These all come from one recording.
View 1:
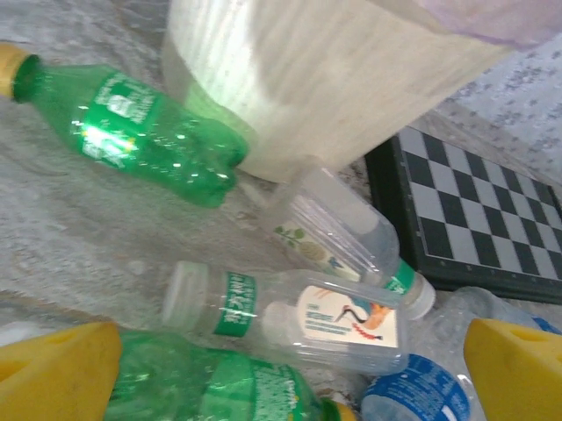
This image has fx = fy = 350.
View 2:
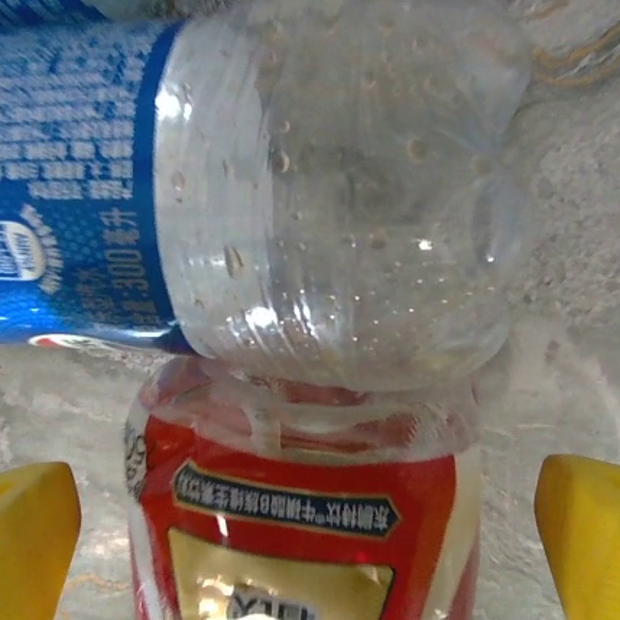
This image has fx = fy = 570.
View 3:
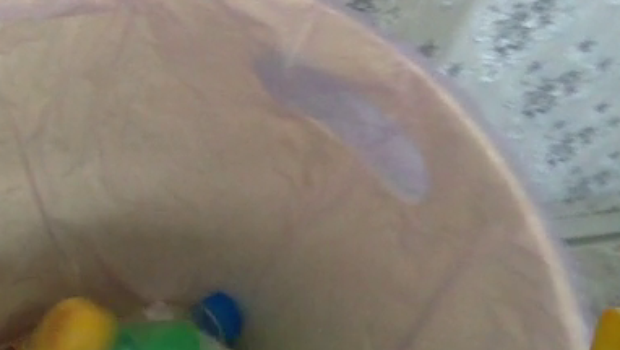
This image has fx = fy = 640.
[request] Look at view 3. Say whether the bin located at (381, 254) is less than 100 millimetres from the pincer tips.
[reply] no
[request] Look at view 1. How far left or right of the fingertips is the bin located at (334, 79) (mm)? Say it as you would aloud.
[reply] twenty-five millimetres to the right
